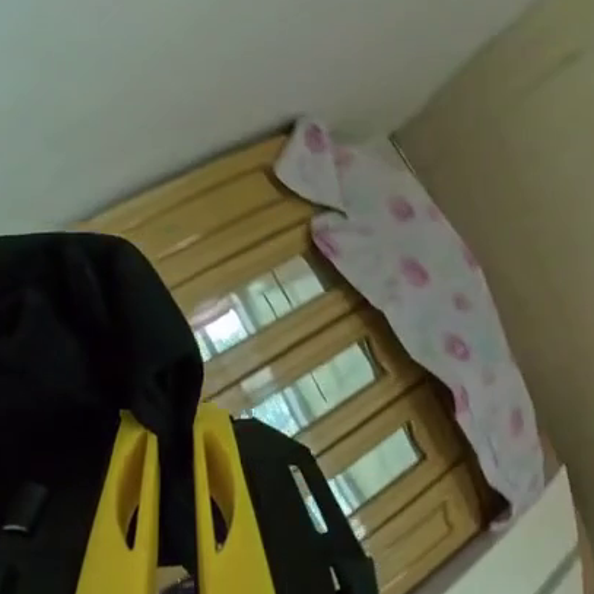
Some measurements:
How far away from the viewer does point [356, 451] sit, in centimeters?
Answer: 169.5
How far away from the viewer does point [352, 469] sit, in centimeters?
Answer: 166.5
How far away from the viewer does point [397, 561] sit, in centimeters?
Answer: 159.1
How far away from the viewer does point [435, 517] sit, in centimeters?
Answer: 171.0
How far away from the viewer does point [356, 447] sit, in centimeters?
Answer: 170.1
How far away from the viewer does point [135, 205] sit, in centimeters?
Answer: 173.8
